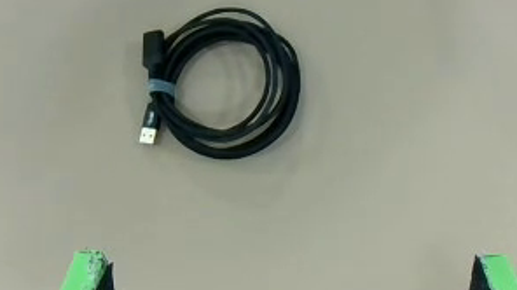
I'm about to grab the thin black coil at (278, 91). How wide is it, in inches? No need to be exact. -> 5
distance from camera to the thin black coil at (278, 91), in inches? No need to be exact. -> 21
